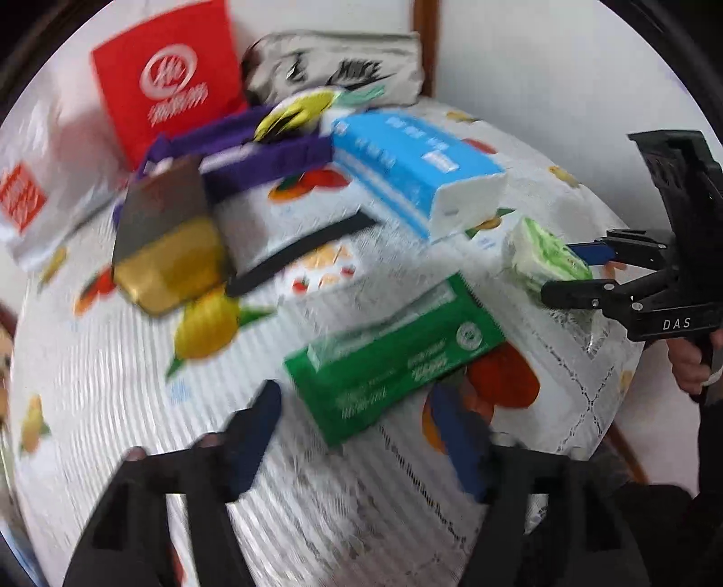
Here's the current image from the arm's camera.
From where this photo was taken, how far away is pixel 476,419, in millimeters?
84 millimeters.
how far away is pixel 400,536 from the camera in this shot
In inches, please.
4.0 inches.
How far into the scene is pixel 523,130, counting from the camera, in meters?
0.454 meters.
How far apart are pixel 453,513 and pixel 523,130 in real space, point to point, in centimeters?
71.6 centimeters.
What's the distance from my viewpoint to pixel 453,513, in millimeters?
108 millimeters.
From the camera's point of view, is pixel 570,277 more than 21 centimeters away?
No.
